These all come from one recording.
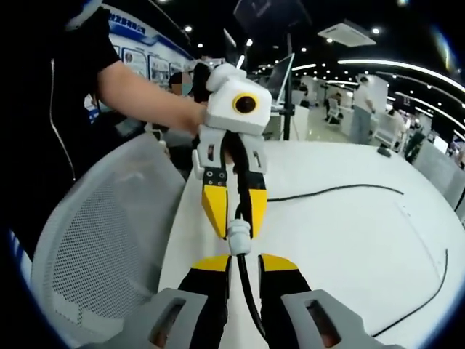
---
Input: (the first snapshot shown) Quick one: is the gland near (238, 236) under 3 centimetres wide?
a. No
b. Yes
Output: b
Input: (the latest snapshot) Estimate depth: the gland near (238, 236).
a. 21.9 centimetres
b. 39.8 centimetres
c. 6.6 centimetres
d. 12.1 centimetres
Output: d
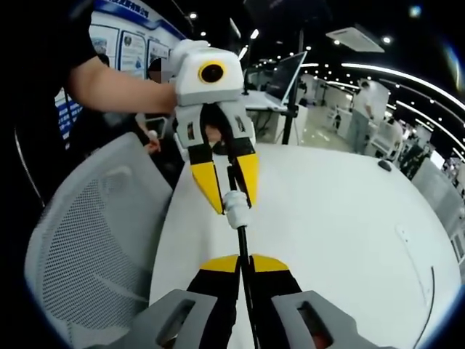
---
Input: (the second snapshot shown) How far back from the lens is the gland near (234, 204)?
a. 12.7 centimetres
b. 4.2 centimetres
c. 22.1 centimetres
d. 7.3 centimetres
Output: a
